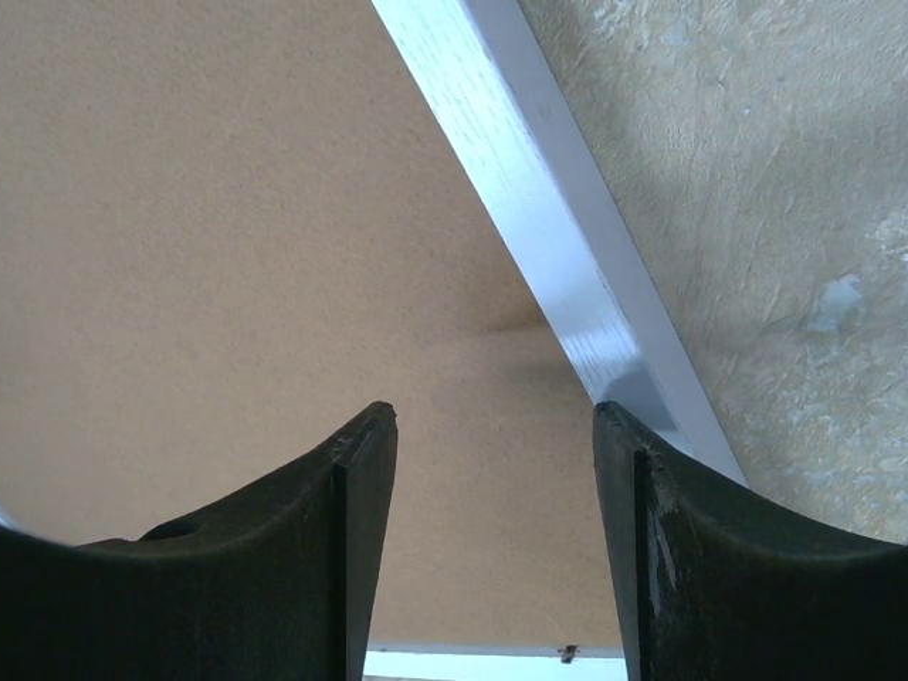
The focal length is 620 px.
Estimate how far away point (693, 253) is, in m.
0.15
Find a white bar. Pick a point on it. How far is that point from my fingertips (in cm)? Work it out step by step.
Where the fingertips would meet: at (494, 414), depth: about 15.0 cm
White bar: at (466, 41), depth: about 12.3 cm
Forward = object depth - fingertip depth = 12.3 - 15.0 = -2.7 cm
Right of the fingertips: about -0.5 cm
Down from the fingertips: about -7.7 cm
Straight-line distance = sqrt(forward^2 + right^2 + down^2) = sqrt((-2.7)^2 + (-0.5)^2 + (-7.7)^2) = 8.2 cm
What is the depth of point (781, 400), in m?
0.16
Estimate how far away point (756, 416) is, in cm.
16.5
